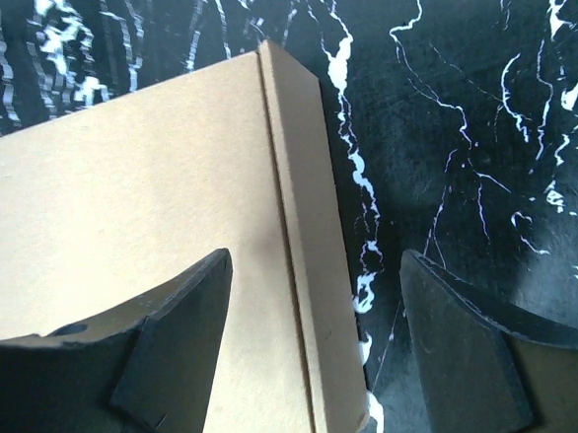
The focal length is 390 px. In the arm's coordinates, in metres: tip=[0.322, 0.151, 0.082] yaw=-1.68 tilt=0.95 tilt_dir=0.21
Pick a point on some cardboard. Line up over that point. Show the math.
Cardboard: at (121, 190)
Going straight down, the gripper lands at: (363, 246)
Gap right in the picture ≈ -0.101 m
Gap up in the picture ≈ 0.029 m
Picture right, in the arm's axes = (cos(yaw), sin(yaw)) = (cos(-1.68), sin(-1.68)) = (-0.109, -0.994)
Picture up, in the arm's axes = (-sin(yaw), cos(yaw)) = (0.994, -0.109)
Move = gap right × picture right + gap up × picture up = -0.101 × (-0.109, -0.994) + 0.029 × (0.994, -0.109) = (0.040, 0.097) m
Goal = tip + move = (0.322, 0.151) + (0.040, 0.097) = (0.362, 0.248) m
Distance to move = √(0.040² + 0.097²) = 0.105 m
Lined up to begin with (within 0.02 m)? 0.105 ≥ 0.02, so no
